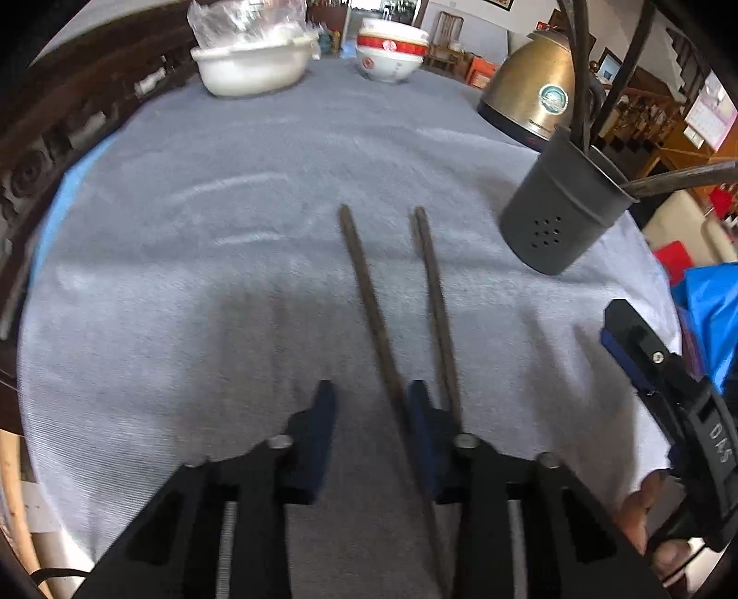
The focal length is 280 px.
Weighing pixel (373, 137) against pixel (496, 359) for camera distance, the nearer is pixel (496, 359).
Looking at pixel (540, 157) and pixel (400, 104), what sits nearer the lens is pixel (540, 157).
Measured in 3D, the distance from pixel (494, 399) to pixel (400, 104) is 0.37 metres.
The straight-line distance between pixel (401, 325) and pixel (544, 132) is 0.41 metres.
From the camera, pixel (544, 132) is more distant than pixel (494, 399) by 0.16 metres.
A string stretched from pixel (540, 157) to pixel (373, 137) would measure 0.16 metres.
